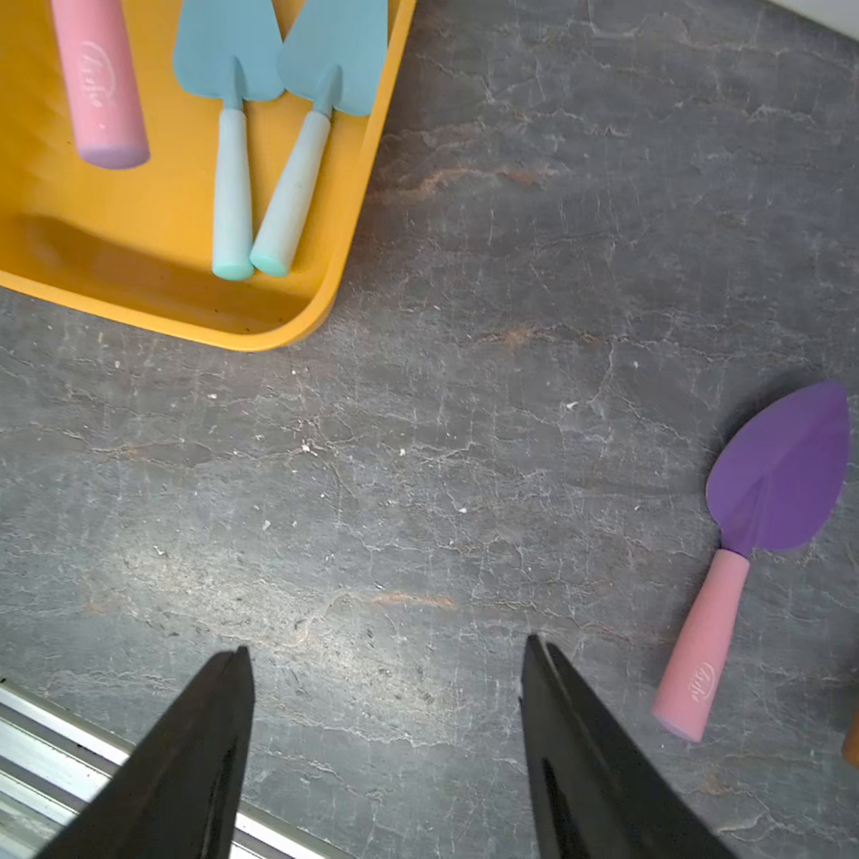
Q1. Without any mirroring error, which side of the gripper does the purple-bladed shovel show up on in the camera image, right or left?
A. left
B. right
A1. B.

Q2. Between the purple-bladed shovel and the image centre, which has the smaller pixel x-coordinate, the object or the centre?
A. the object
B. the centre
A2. B.

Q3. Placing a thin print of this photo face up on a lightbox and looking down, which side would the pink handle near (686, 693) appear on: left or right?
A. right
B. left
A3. A.

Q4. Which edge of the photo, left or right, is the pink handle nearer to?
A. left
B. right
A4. B.

